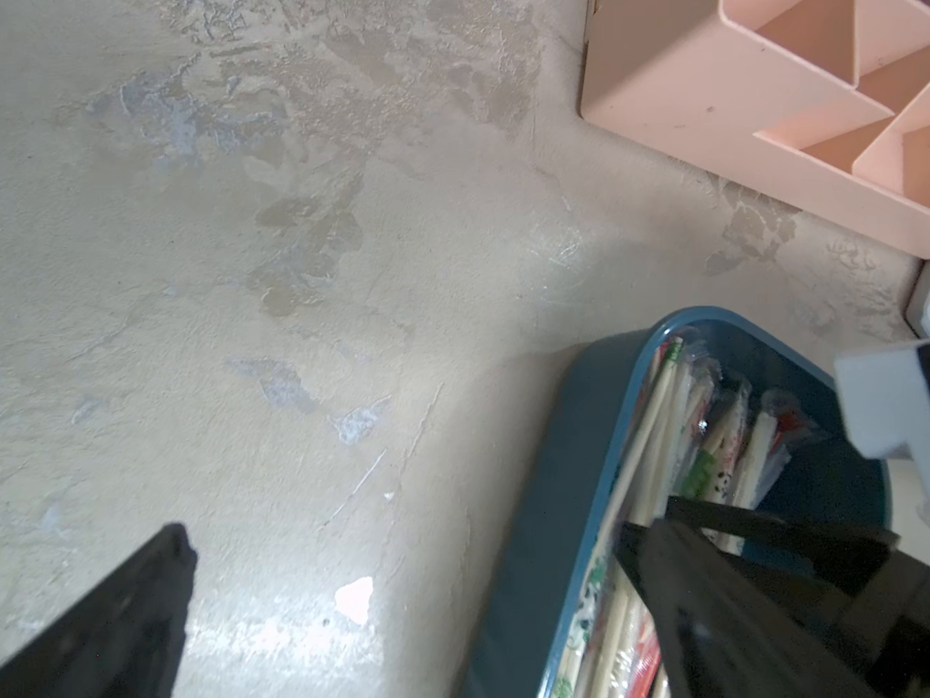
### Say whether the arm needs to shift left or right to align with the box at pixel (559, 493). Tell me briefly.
Confirmed: right.

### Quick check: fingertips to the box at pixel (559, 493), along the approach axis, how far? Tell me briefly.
Still 81 mm.

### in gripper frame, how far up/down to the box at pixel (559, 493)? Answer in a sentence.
Shift 79 mm down.

